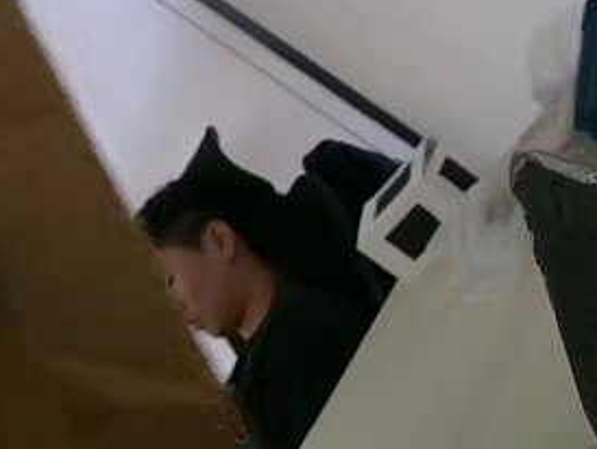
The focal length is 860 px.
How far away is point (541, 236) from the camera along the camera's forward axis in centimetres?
10.7

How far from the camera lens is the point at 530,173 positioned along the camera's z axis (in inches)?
4.35

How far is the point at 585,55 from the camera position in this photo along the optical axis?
0.606 m

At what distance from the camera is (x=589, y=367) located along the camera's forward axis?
9.9 cm

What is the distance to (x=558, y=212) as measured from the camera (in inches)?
3.99

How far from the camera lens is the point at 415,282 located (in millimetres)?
936

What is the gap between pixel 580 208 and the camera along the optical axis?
96 millimetres
